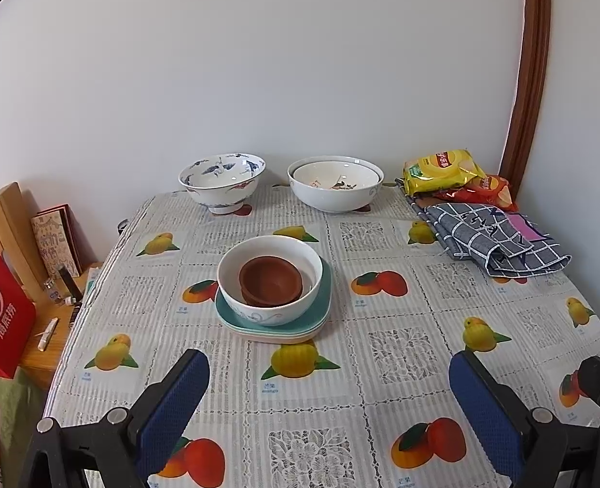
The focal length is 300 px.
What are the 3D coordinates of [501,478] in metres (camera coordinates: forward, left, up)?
(0.177, -0.201, -0.236)

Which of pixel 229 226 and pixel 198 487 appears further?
pixel 229 226

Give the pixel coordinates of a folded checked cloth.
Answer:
(494, 237)

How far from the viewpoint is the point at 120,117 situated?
0.576m

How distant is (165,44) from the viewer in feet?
1.629

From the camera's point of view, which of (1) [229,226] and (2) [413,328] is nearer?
(2) [413,328]

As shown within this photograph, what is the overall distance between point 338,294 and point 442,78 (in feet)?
1.921

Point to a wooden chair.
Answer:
(6, 218)

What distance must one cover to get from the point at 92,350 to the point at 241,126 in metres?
0.536

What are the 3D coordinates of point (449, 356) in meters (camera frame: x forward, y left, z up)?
(0.311, -0.181, -0.136)

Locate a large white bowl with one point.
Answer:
[335,196]

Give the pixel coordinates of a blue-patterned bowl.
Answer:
(222, 182)

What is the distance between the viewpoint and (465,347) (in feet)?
1.048

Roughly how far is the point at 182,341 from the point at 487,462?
384 mm

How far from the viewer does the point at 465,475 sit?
0.190 m

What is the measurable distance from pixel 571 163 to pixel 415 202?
0.436 m

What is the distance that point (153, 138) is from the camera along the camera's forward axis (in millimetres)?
621

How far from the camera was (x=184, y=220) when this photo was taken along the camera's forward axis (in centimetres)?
57.9

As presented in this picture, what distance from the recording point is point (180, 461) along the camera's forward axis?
218 millimetres

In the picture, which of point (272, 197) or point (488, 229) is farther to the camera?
point (272, 197)

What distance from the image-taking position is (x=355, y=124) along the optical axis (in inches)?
25.63
